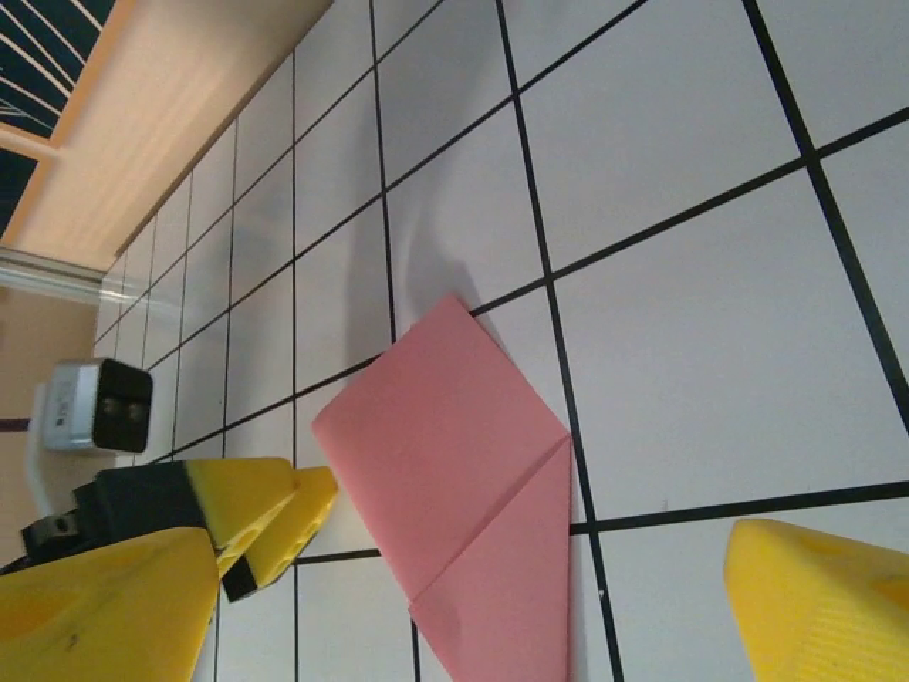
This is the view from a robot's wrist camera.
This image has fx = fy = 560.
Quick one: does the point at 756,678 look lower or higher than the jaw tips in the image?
lower
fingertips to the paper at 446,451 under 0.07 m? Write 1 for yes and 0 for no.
0
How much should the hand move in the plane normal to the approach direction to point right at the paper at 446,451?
0.006 m to the left, 0.079 m down
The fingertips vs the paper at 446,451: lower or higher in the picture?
lower
